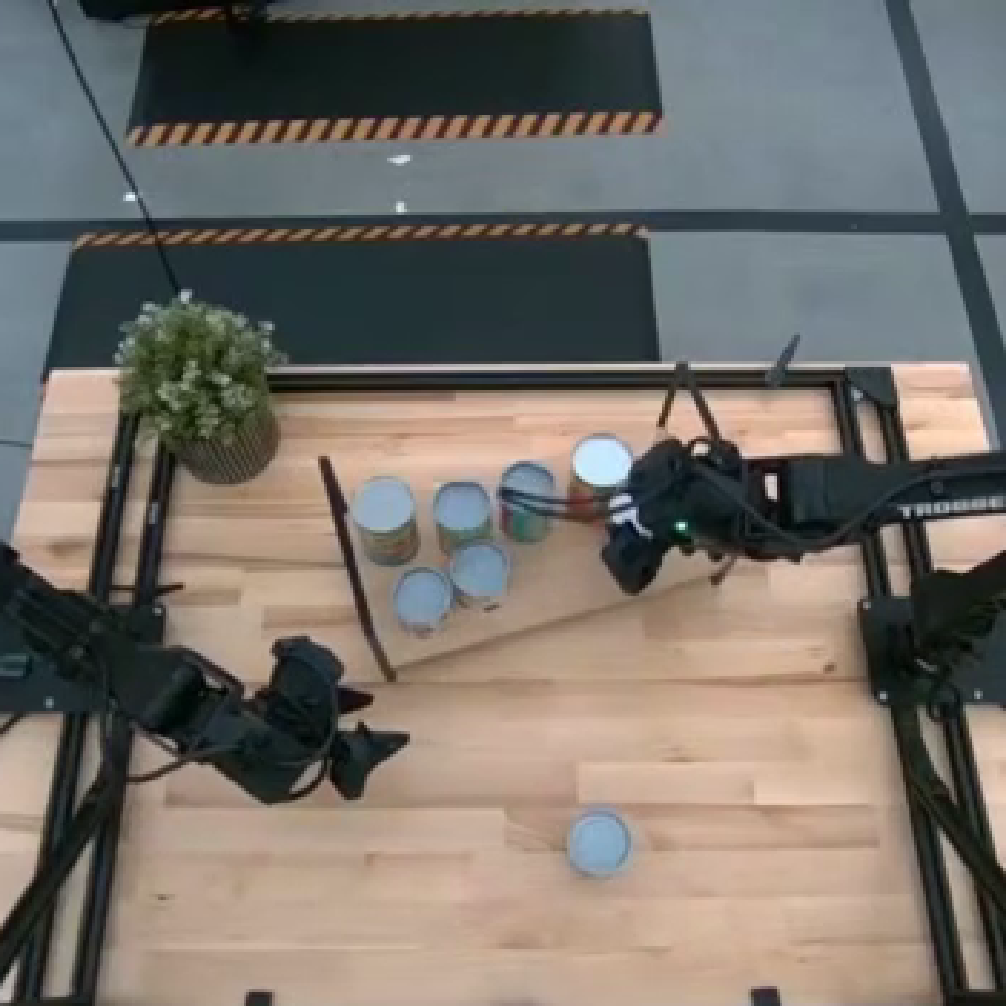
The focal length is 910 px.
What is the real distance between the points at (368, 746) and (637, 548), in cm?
30.7
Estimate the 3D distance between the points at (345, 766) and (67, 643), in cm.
25.7
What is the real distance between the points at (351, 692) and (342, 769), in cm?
14.1
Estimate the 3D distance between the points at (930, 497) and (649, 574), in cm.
26.3
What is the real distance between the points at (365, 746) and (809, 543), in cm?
42.2
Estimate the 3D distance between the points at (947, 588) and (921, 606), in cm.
3.2
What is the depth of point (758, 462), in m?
0.771
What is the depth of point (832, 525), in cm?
72.3
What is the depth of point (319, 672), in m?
0.842
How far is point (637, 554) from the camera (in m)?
0.861
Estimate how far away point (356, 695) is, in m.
0.959
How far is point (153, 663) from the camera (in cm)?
76.5
